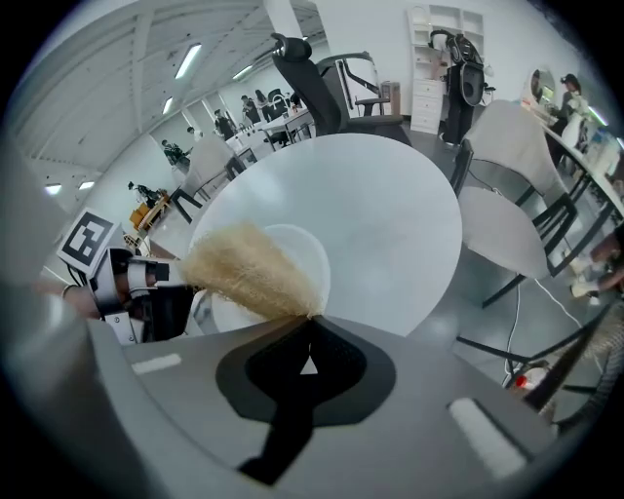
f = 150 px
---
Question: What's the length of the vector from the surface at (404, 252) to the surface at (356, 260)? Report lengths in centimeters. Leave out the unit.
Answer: 5.0

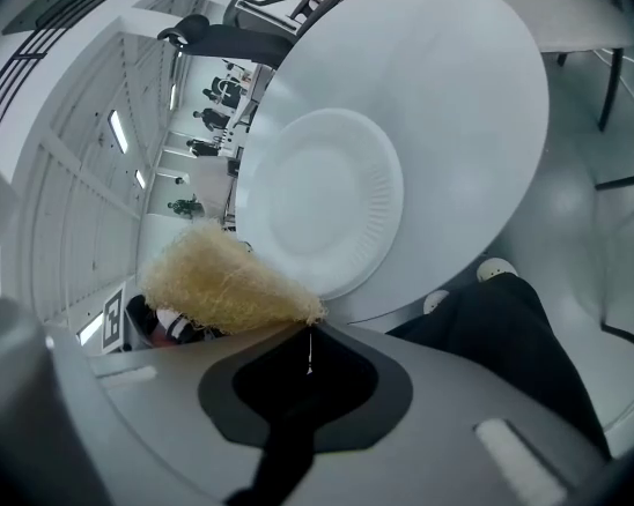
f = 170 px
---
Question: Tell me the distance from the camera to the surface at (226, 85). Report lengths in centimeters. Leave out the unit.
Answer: 138.6

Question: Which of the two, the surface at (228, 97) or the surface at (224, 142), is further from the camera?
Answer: surface at (224, 142)

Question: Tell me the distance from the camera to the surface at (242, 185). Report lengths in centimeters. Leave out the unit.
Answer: 37.4

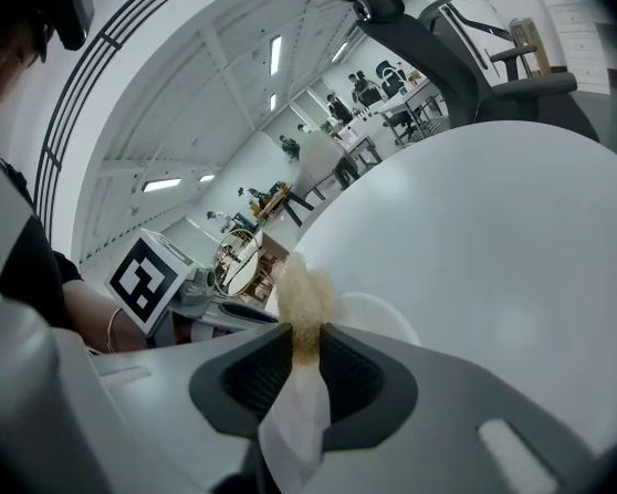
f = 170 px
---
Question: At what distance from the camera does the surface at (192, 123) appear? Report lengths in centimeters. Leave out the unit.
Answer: 235.9

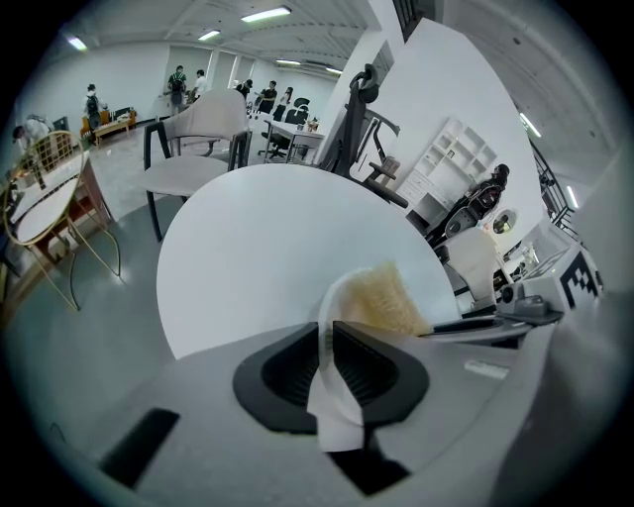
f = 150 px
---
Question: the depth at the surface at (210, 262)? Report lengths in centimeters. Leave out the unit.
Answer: 13.0

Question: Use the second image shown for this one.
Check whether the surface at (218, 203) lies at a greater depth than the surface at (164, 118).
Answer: No.

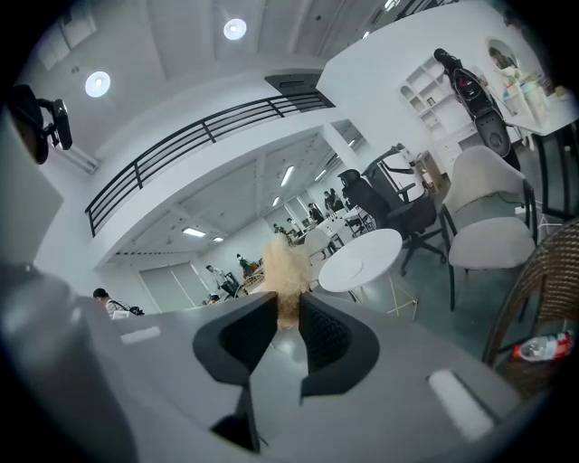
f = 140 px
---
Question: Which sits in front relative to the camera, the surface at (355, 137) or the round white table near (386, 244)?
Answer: round white table near (386, 244)

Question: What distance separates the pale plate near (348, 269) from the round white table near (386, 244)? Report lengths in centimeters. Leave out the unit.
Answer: 22.7

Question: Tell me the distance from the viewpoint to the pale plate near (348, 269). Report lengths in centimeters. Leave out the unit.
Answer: 64.5

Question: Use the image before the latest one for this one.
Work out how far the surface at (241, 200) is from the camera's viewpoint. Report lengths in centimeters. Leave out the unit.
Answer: 20.3

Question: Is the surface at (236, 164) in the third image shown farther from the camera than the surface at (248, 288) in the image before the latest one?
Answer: Yes.

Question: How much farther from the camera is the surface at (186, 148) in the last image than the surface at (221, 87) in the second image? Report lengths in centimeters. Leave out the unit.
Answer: 50.8

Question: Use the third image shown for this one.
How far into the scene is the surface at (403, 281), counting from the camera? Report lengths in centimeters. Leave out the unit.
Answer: 13.9

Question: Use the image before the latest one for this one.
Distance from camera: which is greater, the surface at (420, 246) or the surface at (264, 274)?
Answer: surface at (420, 246)

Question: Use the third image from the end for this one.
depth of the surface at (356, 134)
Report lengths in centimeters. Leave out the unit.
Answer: 135.3

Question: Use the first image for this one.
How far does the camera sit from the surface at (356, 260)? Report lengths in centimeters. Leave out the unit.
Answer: 14.8

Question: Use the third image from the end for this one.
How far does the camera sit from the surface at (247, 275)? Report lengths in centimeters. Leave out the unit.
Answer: 126.3

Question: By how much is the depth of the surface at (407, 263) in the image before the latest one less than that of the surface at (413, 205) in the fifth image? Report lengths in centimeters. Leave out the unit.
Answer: 58.1

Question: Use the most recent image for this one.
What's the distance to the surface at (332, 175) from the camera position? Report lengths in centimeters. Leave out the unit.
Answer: 621.6

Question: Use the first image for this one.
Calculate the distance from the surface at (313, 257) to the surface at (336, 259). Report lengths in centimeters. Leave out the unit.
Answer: 2.6

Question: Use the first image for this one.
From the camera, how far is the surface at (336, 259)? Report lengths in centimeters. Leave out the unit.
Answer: 15.5

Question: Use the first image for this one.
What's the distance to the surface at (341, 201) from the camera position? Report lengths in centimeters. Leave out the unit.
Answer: 20.4

